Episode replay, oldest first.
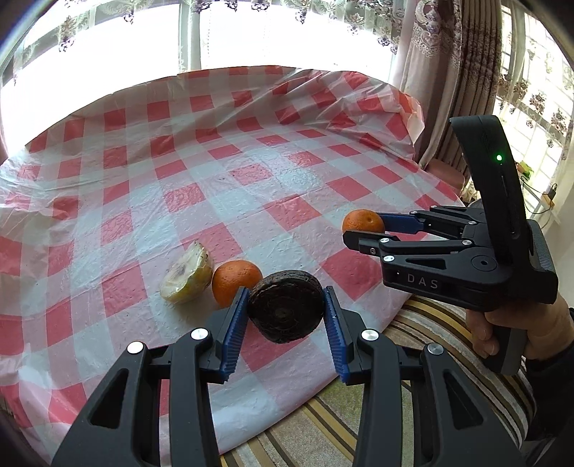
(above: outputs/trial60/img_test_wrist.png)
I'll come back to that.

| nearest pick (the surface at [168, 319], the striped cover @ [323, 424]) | The striped cover @ [323, 424] |
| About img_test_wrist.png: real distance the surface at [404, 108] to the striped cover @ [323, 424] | 0.569 m |
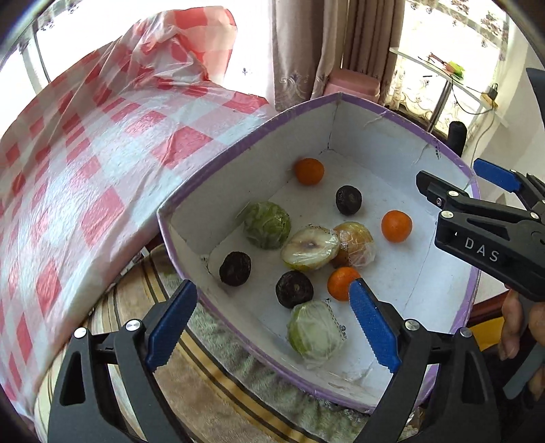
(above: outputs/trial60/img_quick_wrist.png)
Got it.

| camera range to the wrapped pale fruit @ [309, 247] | 0.224 m |
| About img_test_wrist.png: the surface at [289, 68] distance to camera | 0.534 m |
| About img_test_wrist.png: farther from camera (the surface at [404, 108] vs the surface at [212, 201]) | The surface at [404, 108] |
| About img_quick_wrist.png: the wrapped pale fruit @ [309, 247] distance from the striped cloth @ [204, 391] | 0.172 m |
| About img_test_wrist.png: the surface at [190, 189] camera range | 0.307 m |
